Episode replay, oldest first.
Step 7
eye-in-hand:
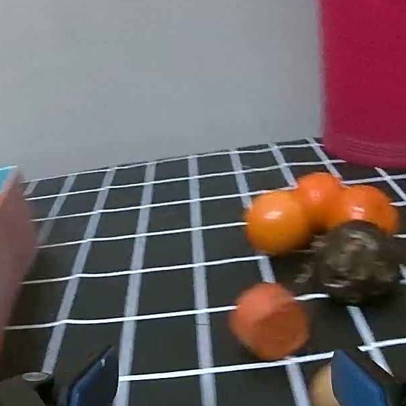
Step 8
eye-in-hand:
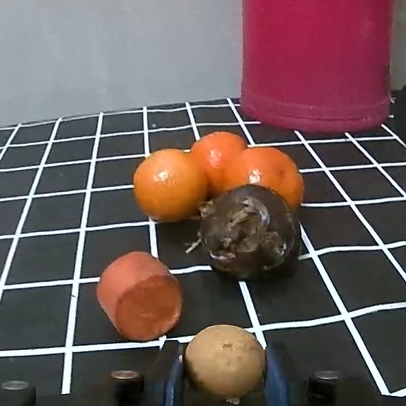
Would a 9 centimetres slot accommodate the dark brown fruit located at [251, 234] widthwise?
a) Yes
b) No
a
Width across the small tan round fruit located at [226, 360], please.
2.2 centimetres
